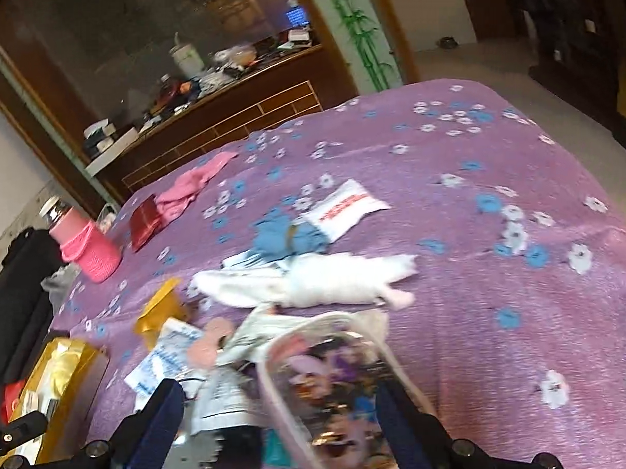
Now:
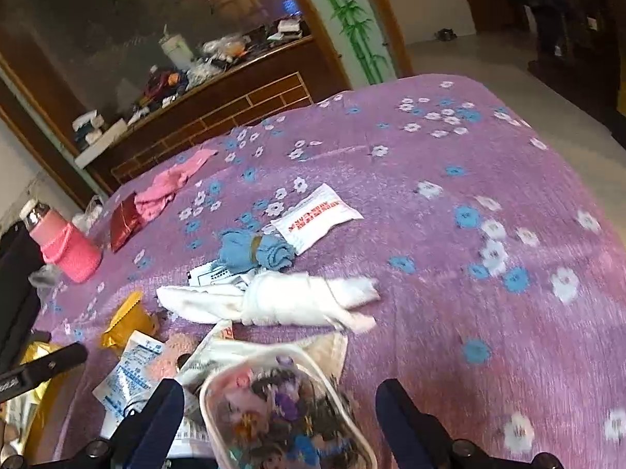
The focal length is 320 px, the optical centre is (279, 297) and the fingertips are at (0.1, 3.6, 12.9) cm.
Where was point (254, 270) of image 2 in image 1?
[289, 257]
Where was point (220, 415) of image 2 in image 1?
[280, 380]
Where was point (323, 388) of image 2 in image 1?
[378, 351]
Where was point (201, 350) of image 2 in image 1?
[246, 328]
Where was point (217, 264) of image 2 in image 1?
[253, 252]
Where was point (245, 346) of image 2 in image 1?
[295, 319]
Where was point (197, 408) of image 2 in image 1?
[246, 381]
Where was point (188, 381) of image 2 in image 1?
[233, 358]
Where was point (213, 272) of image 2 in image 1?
[248, 261]
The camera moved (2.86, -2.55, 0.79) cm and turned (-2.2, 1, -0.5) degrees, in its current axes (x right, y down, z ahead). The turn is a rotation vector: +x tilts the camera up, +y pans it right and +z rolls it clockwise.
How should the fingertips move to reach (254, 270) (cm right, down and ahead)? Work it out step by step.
Match in image 1: (289, 257)
Lens distortion: small
Without the rotation = (289, 257) rotated by (2.2, -1, 0.5) degrees = (284, 245)
Shift in x = 284 − 254 = 30 px
Pixels from centre = 284 − 279 = 5 px
Depth = (focal length × move right − pixels from centre × move ahead) / shift = (320 × 2.86 − 5 × 0.79) / 30 = (915.2 − 3.95) / 30 = 911.25 / 30 = 30.4 cm
Right of the camera = (x − centre x) × depth / focal length = (254 − 279) × 30.4 / 320 = -2.4 cm
Down from the camera = (y − centre y) × depth / focal length = (270 − 297) × 30.4 / 320 = -2.6 cm
Offset = (right, down, depth) − fingertips = (-2.4, -2.6, 30.4) − (0.1, 3.6, 12.9) = (-2.5, -6.2, 17.5) cm
Between the fingers? no
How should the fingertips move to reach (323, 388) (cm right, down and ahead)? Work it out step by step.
Match in image 1: (378, 351)
Lens distortion: small
Without the rotation = (378, 351) rotated by (2.2, -1, 0.5) degrees = (371, 339)
Shift in y = 339 − 388 = -49 px
Pixels from centre = 339 − 297 = 42 px
Depth = (focal length × move down − pixels from centre × move ahead) / shift = (320 × (-2.55) − 42 × 0.79) / (-49) = (-816 − 33.18) / (-49) = -849.18 / (-49) = 17.3 cm
Right of the camera ≈ 2.4 cm
Down from the camera ≈ 5.1 cm
Offset = (right, down, depth) − fingertips = (2.4, 5.1, 17.3) − (0.1, 3.6, 12.9) = (2.3, 1.5, 4.4) cm
Between the fingers? no
